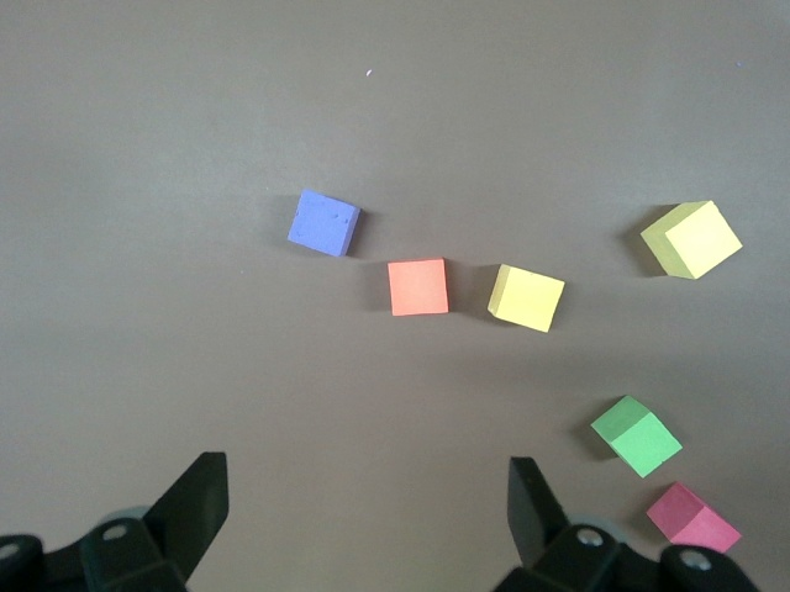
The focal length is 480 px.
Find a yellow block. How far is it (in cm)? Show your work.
Position in the image: (525, 296)
Edge pixels: (518, 323), (532, 273)
Apparent size = √((532 − 518)² + (323 − 273)²) = 52 px
Real size ≈ 5.7 cm
Depth = focal length × real size ÷ apparent size = 480 × 5.7 ÷ 52 = 52.6 cm
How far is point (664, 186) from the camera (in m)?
0.56
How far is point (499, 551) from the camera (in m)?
0.64
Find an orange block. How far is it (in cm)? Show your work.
Position in the image: (417, 283)
Edge pixels: (391, 289), (446, 285)
Apparent size = √((446 − 391)² + (289 − 285)²) = 55 px
Real size ≈ 6.1 cm
Depth = focal length × real size ÷ apparent size = 480 × 6.1 ÷ 55 = 53.2 cm
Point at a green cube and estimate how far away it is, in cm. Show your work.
Position in the image: (630, 426)
Edge pixels: (617, 454), (656, 418)
Apparent size = √((656 − 617)² + (454 − 418)²) = 53 px
Real size ≈ 6.1 cm
Depth = focal length × real size ÷ apparent size = 480 × 6.1 ÷ 53 = 55.2 cm
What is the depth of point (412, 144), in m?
0.56
